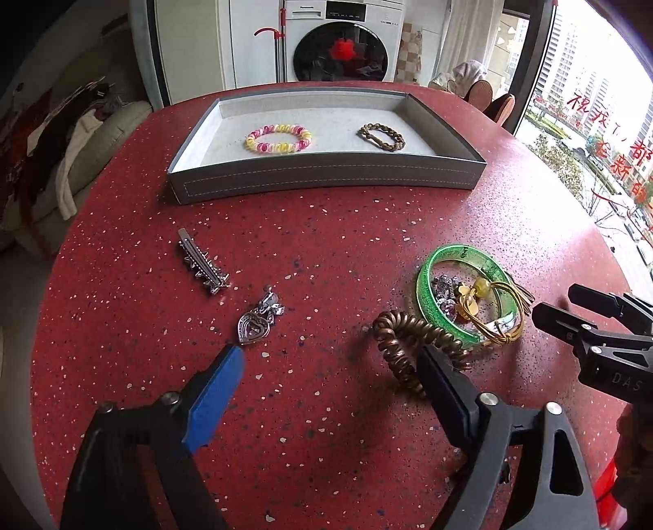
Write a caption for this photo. Jewelry and hair accessories on a red table, with some in a grey tray.
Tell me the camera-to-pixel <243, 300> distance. 14.6 cm
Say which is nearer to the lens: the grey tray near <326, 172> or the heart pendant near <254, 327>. The heart pendant
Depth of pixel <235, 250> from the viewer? 16.5 cm
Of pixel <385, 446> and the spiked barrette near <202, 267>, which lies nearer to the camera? Pixel <385, 446>
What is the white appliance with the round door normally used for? Washing or drying clothes
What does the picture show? Black grippers reach over a speckled red table holding a shallow grey tray with two bracelets, a heart pendant, a silver hair clip and a pile of bangles and hair ties.
